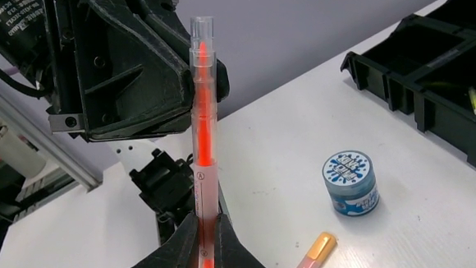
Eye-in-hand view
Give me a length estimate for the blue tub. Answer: 9.1 cm
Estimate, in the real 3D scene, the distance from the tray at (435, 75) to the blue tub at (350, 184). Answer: 22.1 cm
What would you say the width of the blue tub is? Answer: 6.2 cm
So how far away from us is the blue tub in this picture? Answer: 40.6 cm
